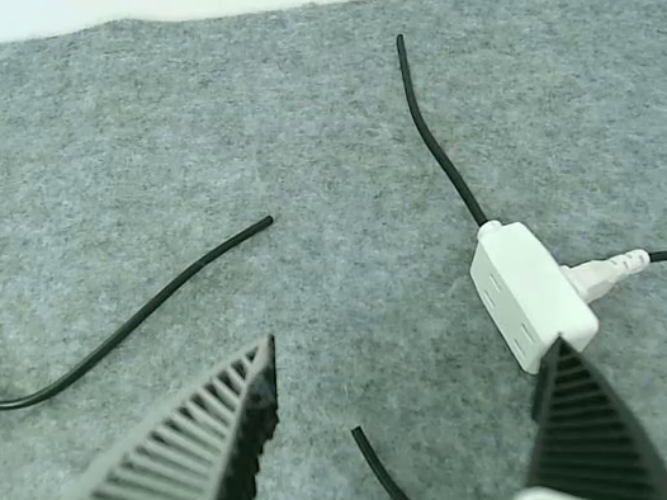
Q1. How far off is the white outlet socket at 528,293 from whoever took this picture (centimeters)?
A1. 19.3

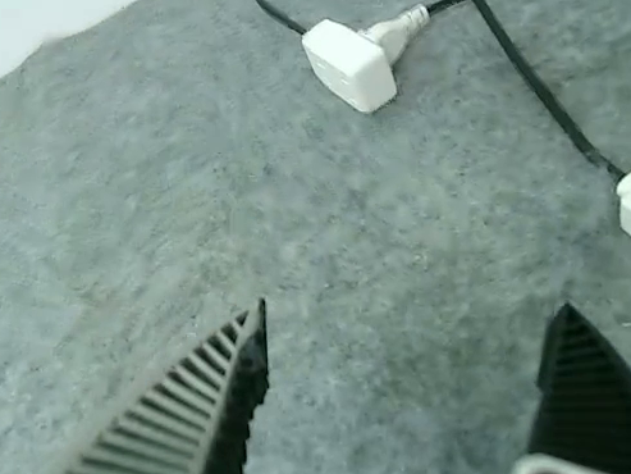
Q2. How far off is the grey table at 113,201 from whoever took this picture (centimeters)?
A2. 31.3

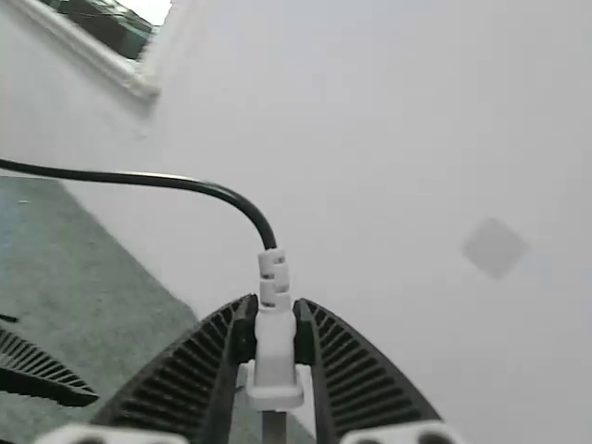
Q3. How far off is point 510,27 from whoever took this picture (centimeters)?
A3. 48.2

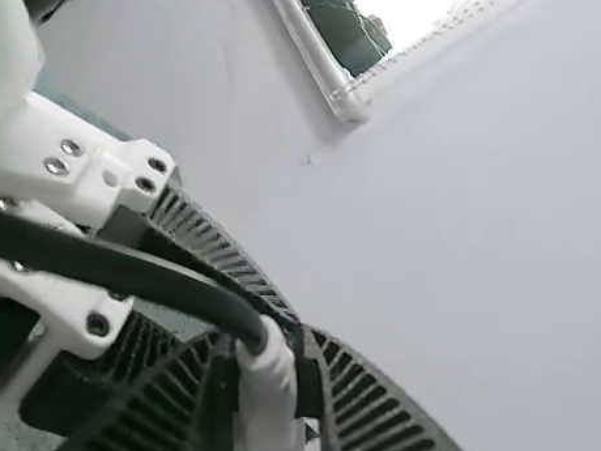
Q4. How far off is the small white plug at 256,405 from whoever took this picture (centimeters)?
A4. 11.4

